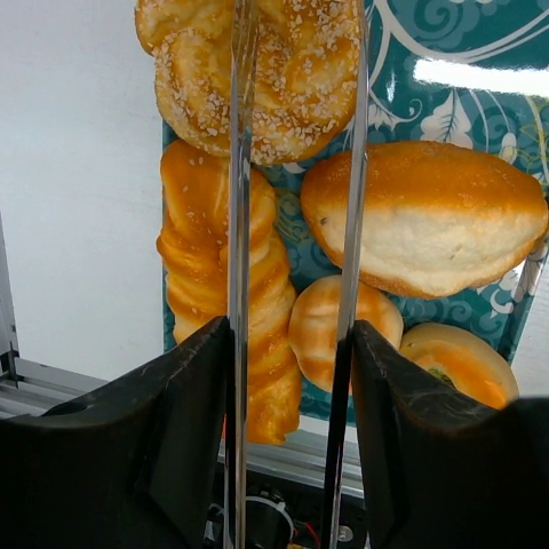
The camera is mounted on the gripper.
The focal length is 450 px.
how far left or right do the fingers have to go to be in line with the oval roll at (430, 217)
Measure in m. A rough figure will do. Right 0.07 m.
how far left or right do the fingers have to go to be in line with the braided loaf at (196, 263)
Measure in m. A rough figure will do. Left 0.07 m.
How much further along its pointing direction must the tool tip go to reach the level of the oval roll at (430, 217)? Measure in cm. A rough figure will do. 10 cm.
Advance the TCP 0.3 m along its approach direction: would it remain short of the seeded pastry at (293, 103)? Nope.
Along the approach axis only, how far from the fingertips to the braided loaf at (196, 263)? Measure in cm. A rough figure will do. 12 cm.
